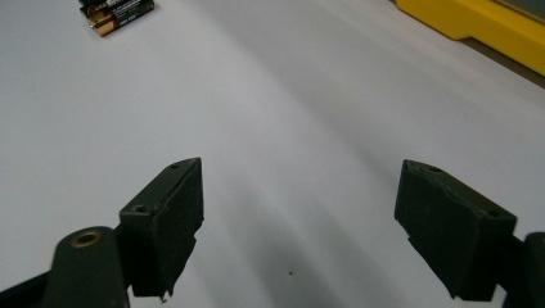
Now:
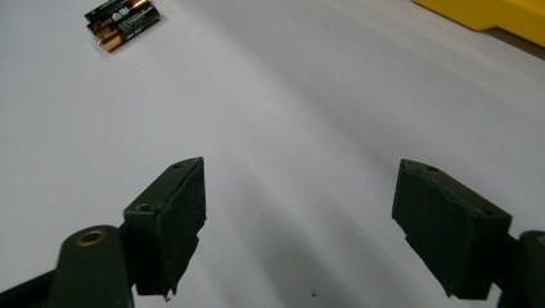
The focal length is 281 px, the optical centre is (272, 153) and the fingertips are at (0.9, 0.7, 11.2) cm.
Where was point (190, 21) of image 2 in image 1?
[185, 12]
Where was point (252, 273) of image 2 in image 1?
[243, 273]
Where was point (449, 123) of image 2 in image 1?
[428, 124]
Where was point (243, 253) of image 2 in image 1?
[235, 254]
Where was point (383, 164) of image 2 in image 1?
[375, 166]
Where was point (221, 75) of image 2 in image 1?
[215, 68]
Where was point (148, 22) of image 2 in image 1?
[142, 9]
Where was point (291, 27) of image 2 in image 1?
[284, 27]
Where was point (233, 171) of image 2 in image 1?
[226, 170]
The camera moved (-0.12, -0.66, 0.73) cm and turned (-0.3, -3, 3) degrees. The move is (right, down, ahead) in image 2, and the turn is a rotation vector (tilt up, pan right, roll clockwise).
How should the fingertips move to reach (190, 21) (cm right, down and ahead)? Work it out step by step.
Same point in image 1: (185, 12)
Lens distortion: small
With the camera's turn undone = (185, 12) rotated by (0.3, 3, -3) degrees = (194, 17)
Parallax in x = 194 - 190 = 4 px, too small to triangulate
Depth by eye ≈ 21.8 cm
Right of the camera ≈ -6.4 cm
Down from the camera ≈ -10.4 cm
Offset = (right, down, depth) - fingertips = (-6.4, -10.4, 21.8) - (0.9, 0.7, 11.2) = (-7.3, -11.1, 10.6) cm
Would closing now pinch that exact spot? no
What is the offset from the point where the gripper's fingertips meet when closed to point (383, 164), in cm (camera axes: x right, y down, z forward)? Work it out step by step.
Same point in image 1: (375, 166)
Lens distortion: too large to triangulate
Depth by eye ≈ 13.7 cm
Right of the camera = (x - centre x) × depth / focal length = (383 - 272) × 13.7 / 281 = 5.4 cm
Down from the camera = (y - centre y) × depth / focal length = (164 - 153) × 13.7 / 281 = 0.5 cm
Offset = (right, down, depth) - fingertips = (5.4, 0.5, 13.7) - (0.9, 0.7, 11.2) = (4.5, -0.2, 2.5) cm
Would closing now pinch that exact spot? no
